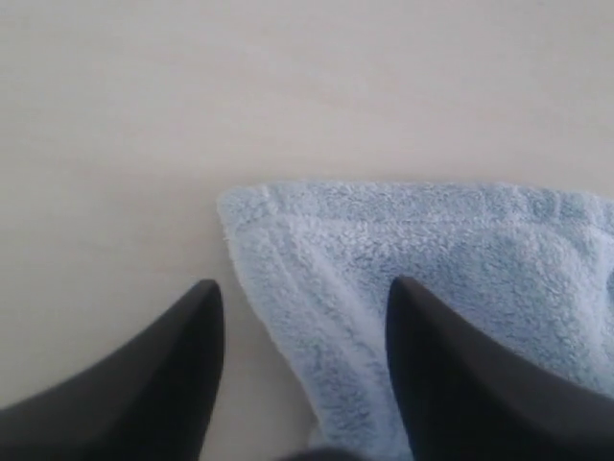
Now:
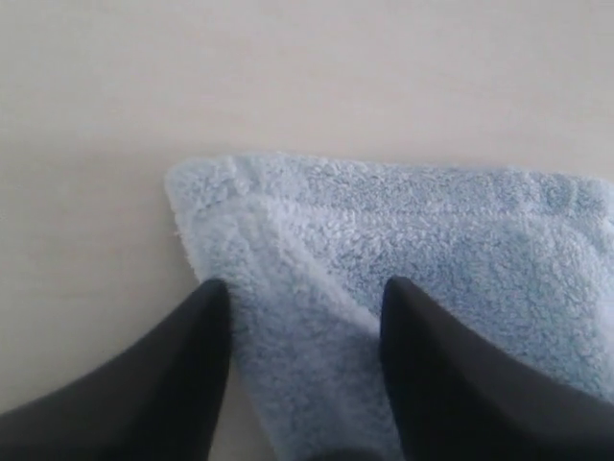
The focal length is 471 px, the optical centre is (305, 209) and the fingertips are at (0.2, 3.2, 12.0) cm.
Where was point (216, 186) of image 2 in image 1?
[253, 207]
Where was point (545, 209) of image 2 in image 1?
[532, 218]
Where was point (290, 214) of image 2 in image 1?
[311, 227]
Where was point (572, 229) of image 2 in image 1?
[556, 234]
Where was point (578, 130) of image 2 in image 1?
[574, 147]
